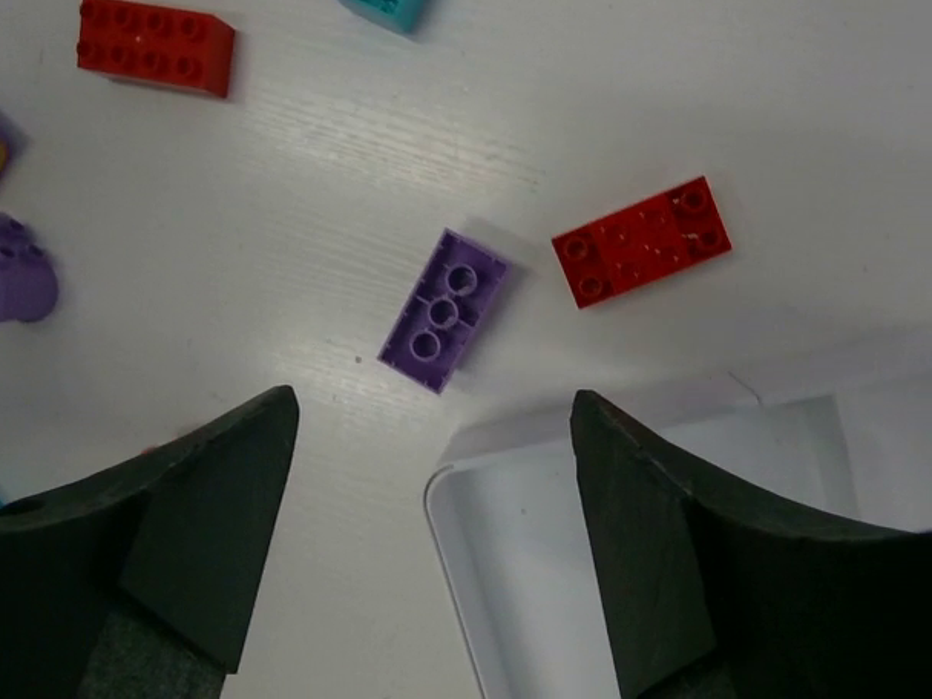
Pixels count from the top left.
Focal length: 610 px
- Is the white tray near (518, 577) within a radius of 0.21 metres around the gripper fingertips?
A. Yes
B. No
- A
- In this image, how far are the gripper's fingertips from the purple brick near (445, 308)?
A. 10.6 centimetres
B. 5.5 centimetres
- A
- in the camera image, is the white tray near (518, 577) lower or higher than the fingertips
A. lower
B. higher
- A
